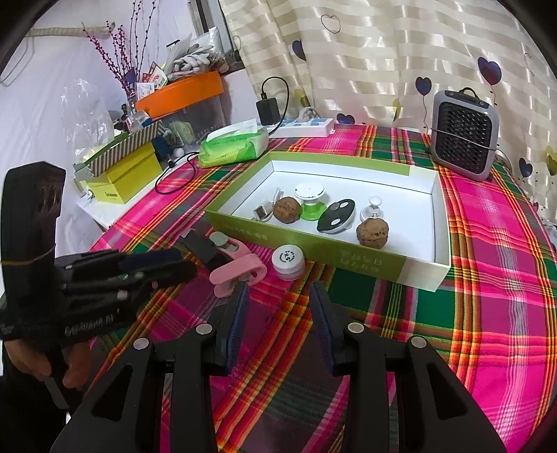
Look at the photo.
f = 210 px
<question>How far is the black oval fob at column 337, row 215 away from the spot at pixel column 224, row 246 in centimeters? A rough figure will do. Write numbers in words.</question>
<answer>eleven centimetres</answer>
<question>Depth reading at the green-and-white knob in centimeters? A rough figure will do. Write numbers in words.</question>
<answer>twenty-two centimetres</answer>
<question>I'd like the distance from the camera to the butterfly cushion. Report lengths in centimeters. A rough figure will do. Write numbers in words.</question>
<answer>can't see any butterfly cushion</answer>
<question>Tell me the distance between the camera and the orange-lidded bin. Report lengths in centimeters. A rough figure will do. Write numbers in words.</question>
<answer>forty-two centimetres</answer>
